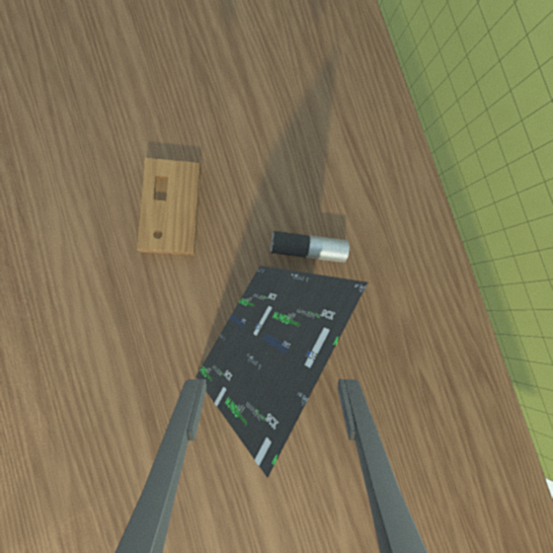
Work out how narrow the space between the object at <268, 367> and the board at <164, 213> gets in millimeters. 56 mm.
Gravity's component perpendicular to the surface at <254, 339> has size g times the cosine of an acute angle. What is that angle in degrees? 67 deg.
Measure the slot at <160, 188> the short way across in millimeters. 11 mm.
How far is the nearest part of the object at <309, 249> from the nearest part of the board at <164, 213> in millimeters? 68 mm.
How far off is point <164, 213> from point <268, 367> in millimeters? 167 mm.
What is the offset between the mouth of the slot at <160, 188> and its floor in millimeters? 6 mm.
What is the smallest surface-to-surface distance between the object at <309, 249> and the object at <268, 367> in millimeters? 13 mm.
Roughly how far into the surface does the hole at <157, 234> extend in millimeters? 4 mm.
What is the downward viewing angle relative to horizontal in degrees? 80 deg.
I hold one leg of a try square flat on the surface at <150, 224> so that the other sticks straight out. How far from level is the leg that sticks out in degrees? 90 deg.
